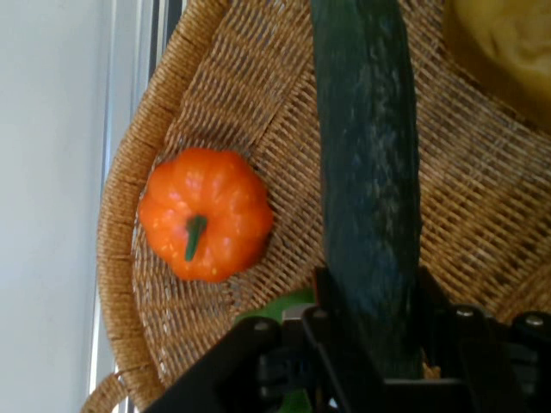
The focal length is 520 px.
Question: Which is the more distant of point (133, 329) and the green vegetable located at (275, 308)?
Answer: point (133, 329)

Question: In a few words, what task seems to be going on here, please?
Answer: Picking up or placing a cucumber

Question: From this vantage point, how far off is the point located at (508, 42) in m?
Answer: 0.227

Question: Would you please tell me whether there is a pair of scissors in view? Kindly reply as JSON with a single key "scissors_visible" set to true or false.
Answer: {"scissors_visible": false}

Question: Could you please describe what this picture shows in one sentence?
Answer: A black gripper is at a long dark green cucumber over a wicker basket that also holds a small orange pumpkin, a partly hidden green item and a yellowish-brown item at the edge of the view.

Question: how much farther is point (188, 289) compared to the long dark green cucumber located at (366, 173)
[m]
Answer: 0.195

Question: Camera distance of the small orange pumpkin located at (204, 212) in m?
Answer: 0.293

